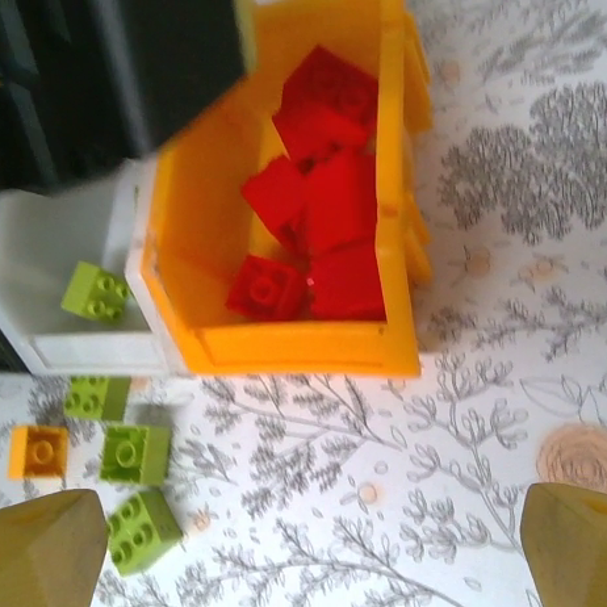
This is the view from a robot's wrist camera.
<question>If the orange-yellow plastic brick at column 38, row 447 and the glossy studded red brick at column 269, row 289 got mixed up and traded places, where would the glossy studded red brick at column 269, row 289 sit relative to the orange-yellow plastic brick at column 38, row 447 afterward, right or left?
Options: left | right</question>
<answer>left</answer>
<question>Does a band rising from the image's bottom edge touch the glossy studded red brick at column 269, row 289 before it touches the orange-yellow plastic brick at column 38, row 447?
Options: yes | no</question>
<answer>no</answer>
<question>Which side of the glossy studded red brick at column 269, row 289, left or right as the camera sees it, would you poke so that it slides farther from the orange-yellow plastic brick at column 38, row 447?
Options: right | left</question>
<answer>left</answer>
